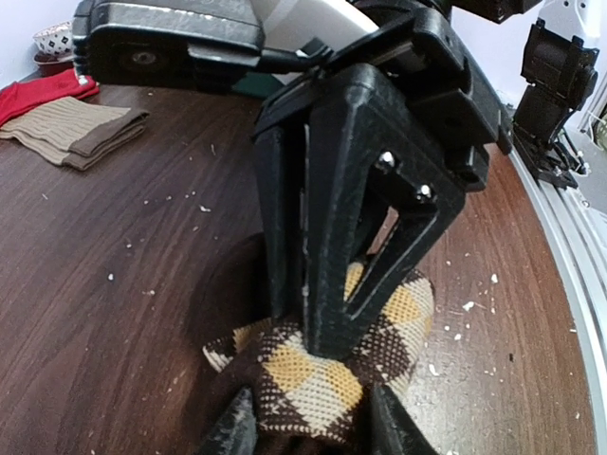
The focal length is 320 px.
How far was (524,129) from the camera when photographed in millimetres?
309

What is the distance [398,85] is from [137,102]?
27.7 cm

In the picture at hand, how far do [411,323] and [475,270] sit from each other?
0.093 m

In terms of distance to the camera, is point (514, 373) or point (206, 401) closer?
point (206, 401)

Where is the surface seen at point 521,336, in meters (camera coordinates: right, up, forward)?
(0.116, -0.055, 0.145)

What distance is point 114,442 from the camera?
89mm

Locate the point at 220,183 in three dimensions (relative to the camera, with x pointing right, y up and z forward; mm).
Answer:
(-58, 34, 195)

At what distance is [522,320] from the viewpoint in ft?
0.498

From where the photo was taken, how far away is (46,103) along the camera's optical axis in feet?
0.756

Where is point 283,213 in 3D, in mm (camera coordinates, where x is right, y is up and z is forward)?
(-10, 8, 110)

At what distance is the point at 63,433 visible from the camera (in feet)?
0.277

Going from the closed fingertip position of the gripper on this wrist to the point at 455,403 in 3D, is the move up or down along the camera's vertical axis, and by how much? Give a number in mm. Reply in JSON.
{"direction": "down", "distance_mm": 21}

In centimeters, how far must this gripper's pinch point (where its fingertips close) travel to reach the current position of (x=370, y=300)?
3.7

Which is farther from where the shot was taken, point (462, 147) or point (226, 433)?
point (462, 147)

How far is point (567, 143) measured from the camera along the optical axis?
1.149 feet

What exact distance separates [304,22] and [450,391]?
0.156m

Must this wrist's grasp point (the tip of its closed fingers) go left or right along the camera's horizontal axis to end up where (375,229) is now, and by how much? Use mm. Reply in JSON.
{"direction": "right", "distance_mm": 27}

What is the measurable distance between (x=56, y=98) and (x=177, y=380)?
12.60 inches

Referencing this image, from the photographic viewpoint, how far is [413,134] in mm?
90

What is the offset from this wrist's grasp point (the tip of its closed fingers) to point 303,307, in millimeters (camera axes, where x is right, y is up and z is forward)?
(-4, 29, 9)

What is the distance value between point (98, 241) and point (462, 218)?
0.231 m

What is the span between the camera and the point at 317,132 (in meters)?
0.090

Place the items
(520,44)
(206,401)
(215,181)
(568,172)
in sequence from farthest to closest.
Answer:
(520,44) > (568,172) > (215,181) > (206,401)

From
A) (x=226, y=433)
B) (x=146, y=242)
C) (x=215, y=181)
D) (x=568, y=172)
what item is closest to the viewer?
(x=226, y=433)

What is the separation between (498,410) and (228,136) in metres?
0.250

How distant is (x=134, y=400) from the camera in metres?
0.103

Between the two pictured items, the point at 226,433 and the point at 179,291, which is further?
the point at 179,291
